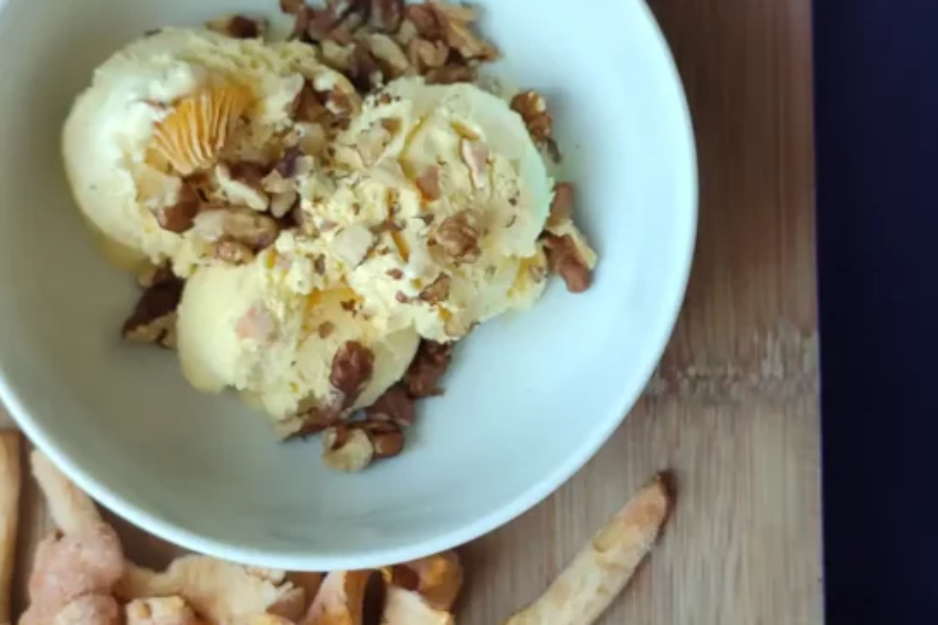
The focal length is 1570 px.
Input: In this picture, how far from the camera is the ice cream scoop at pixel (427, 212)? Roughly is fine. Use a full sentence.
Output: The distance from the camera to the ice cream scoop at pixel (427, 212) is 314mm.
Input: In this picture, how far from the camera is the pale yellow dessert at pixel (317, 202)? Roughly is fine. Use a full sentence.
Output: The distance from the camera to the pale yellow dessert at pixel (317, 202) is 317mm.
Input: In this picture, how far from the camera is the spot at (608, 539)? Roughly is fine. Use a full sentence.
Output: The distance from the camera to the spot at (608, 539) is 349mm.
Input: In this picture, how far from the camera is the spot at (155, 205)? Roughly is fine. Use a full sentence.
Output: The distance from the camera to the spot at (155, 205) is 318mm.
